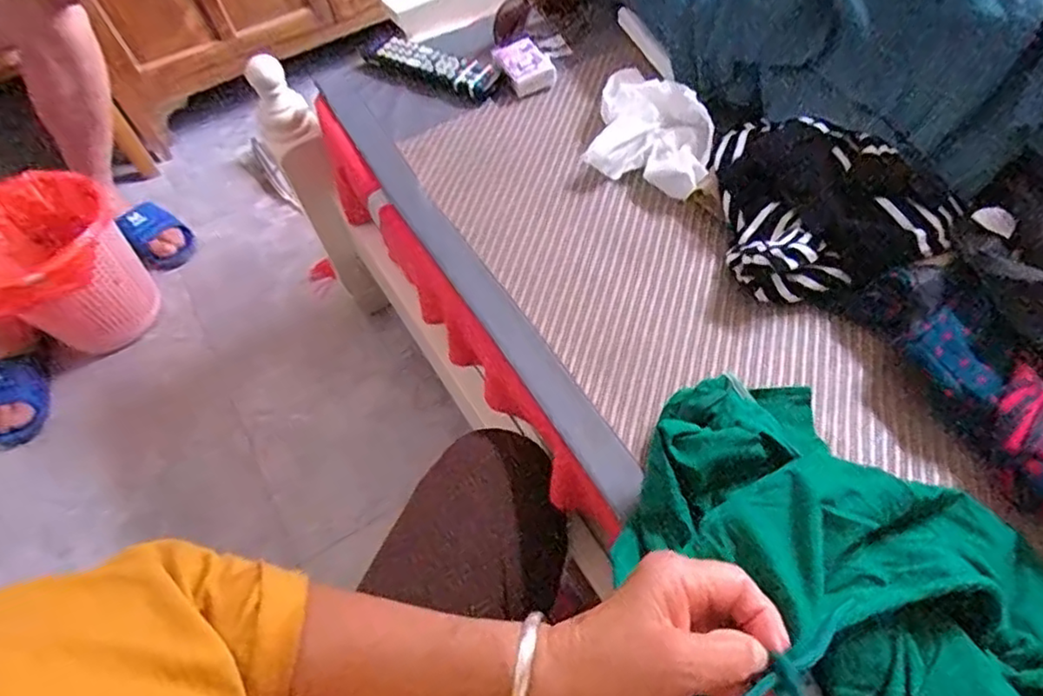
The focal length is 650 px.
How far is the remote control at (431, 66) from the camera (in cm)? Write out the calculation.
Edge pixels: (371, 44), (496, 88)
Actual size across the line of sight ≈ 16.3 cm
Apparent size = √((496 - 371)² + (88 - 44)²) = 133 px
Depth = focal length · actual size / apparent size = 650 · 16.3 / 133 = 79.7 cm
